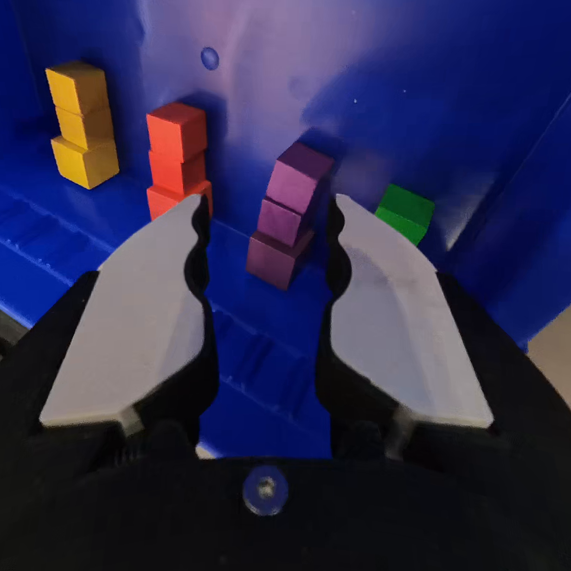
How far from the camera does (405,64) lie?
121 millimetres

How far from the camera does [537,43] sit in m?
0.104

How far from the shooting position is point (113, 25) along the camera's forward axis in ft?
0.522

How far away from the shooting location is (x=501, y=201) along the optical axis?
0.450ft

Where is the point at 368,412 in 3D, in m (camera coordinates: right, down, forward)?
(0.014, 0.021, 0.072)

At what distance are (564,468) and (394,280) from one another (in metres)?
0.043

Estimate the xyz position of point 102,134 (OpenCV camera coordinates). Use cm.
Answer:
(-10.7, -8.9, 20.0)

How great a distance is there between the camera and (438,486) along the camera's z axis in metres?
0.055

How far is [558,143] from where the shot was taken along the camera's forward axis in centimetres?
10.7

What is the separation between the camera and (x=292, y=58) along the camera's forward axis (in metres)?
0.135

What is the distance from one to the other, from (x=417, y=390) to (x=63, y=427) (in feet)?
0.194

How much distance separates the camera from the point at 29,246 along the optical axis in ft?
0.625

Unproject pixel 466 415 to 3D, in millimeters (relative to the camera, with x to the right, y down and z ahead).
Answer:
(29, 20, 67)

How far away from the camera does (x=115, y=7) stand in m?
0.153
